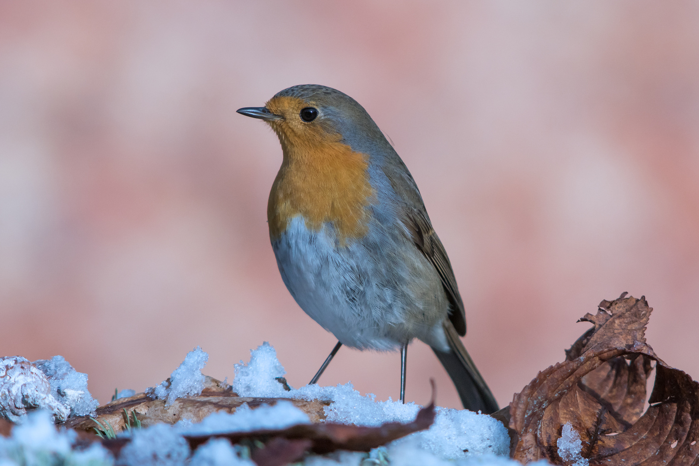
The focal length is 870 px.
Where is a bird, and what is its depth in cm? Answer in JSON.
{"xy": [360, 238], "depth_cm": 27.4}
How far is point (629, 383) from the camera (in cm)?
20.9
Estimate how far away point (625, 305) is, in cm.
20.9
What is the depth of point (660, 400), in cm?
19.9
